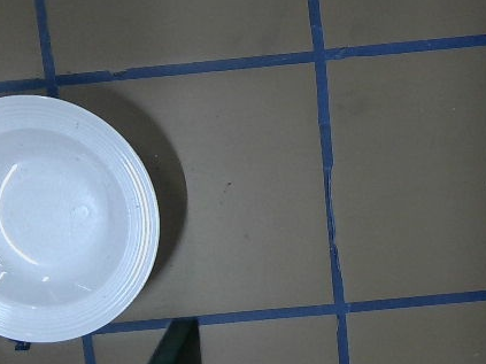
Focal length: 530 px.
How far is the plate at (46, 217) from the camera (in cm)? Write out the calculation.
Actual size ≈ 21.8 cm
Opposite edges: (55, 99), (55, 341)
Apparent size = 341 - 99 = 242 px
Depth = focal length × actual size / apparent size = 530 × 21.8 / 242 = 47.7 cm
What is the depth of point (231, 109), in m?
0.49
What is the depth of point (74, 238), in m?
0.49
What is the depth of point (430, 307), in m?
0.51
